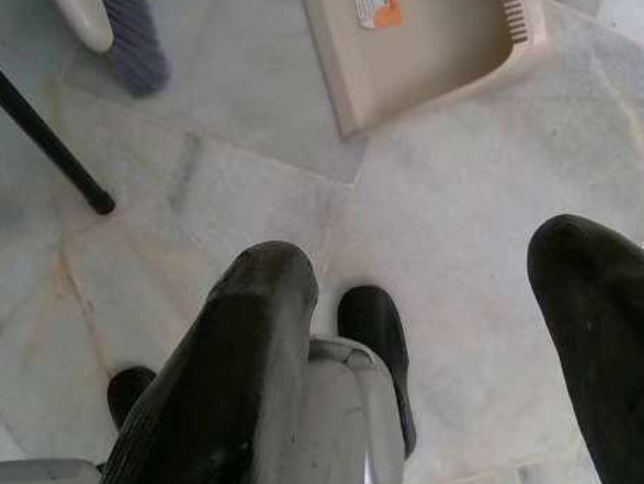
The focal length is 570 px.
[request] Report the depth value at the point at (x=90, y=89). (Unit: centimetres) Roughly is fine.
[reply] 68 cm
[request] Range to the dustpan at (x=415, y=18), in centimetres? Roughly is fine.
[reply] 61 cm
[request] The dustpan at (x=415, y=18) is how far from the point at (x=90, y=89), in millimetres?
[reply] 383 mm
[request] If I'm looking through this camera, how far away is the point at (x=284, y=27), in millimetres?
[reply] 647 mm
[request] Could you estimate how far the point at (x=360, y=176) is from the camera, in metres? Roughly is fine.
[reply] 0.64 m
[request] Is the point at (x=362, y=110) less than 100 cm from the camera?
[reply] Yes
